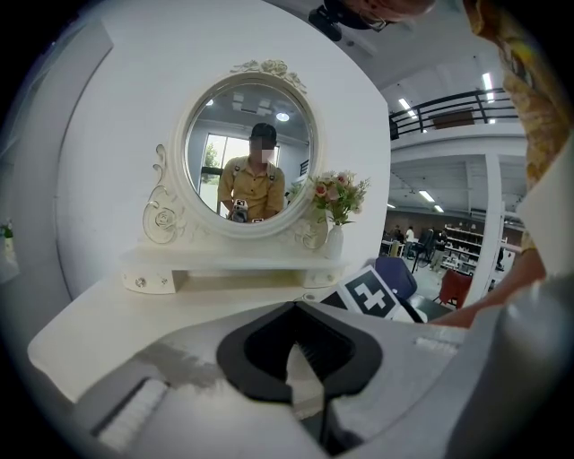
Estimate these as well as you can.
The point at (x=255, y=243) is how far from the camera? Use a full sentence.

The camera sees the point at (x=255, y=243) at a depth of 44.7 cm.

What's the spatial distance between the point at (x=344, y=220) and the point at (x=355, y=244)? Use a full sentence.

Going straight from the point at (x=344, y=220) to the point at (x=355, y=244) covers 28.9 cm.

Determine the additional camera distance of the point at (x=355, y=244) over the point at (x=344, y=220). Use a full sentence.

The offset in depth of the point at (x=355, y=244) relative to the point at (x=344, y=220) is 21.7 cm.

